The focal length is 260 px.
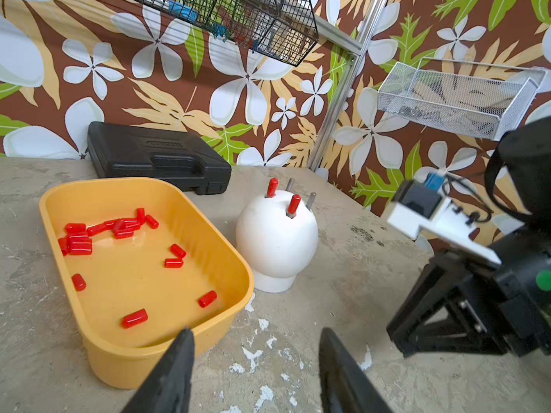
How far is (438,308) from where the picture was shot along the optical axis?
0.796 feet

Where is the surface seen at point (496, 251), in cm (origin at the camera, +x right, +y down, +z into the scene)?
(19.7, 3.8, 25.1)

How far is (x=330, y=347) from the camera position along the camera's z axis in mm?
86

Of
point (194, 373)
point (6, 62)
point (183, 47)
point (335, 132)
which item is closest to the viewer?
point (194, 373)

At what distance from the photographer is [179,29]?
50.6cm

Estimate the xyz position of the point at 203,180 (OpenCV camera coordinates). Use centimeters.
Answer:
(-14.2, -4.8, 50.0)

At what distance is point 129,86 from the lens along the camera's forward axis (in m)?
0.50

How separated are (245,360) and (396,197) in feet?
0.71

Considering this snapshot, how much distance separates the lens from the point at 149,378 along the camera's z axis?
0.07 meters

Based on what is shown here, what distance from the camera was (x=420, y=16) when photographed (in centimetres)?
72.3

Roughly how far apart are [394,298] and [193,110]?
0.56 meters

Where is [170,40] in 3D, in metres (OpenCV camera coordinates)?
(-0.215, -0.316, 0.507)

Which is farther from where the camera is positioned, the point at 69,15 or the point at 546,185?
the point at 69,15

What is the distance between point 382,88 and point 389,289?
458mm

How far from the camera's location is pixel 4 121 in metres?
0.41

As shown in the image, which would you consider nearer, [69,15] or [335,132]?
[69,15]

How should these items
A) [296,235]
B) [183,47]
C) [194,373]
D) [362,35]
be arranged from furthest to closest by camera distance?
[362,35] > [183,47] > [296,235] > [194,373]

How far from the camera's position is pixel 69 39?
411 millimetres

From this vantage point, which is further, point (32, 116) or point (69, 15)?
point (32, 116)

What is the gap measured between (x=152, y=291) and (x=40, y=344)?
0.10 m

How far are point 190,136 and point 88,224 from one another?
322 mm

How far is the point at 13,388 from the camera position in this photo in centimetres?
19.2

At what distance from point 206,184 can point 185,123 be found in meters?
0.20
